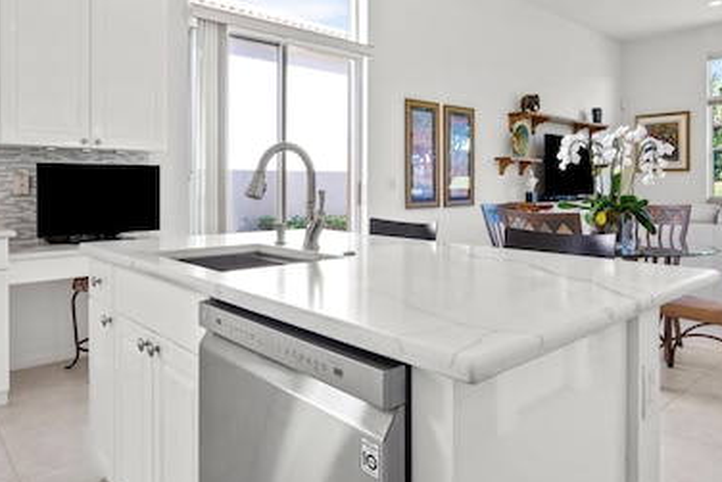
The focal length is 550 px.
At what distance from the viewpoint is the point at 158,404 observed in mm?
1476

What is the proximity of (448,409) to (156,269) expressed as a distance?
37.1 inches

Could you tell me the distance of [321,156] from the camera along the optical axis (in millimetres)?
4587

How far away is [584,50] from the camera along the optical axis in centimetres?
750

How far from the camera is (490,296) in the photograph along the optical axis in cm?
103

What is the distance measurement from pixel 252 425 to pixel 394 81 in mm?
4389

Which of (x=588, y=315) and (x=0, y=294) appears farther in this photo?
(x=0, y=294)

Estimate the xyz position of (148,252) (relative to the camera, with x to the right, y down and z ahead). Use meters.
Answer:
(-0.68, 0.03, 1.74)

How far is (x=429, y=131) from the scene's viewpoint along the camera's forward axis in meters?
5.39

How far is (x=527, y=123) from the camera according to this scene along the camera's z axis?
21.0 ft

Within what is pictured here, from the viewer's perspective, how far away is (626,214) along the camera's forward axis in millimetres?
2958

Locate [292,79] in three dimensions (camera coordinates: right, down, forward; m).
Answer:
(-0.55, -1.29, 4.30)

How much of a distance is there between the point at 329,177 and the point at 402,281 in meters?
3.57

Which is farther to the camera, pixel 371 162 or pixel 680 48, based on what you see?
pixel 680 48

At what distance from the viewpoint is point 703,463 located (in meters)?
2.29

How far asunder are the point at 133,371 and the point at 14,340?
209 cm

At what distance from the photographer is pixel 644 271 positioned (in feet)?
4.38

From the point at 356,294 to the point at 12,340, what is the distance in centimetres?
298

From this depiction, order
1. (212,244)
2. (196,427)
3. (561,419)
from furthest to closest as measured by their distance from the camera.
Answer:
(212,244)
(196,427)
(561,419)

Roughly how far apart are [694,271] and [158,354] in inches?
52.8

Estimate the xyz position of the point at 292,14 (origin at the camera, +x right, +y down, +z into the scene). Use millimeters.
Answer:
(-553, -1828, 4324)

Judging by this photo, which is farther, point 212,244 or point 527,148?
point 527,148

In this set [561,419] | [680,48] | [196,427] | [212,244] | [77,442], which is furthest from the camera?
[680,48]
